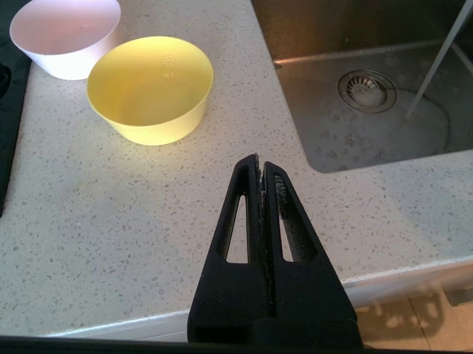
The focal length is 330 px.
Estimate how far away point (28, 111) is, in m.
0.347
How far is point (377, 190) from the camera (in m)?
0.290
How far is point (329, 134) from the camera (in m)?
0.611
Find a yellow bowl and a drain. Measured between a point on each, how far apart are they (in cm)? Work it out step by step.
Yellow bowl: pixel (152, 77), depth ~ 35.4 cm
Drain: pixel (366, 89), depth ~ 66.3 cm
Gap across the image ~ 37.3 cm
Depth gap = 66.3 - 35.4 = 30.9 cm
Straight-line distance = sqrt(gap across the image**2 + depth gap**2) = sqrt(37.3**2 + 30.9**2) = 48.4 cm
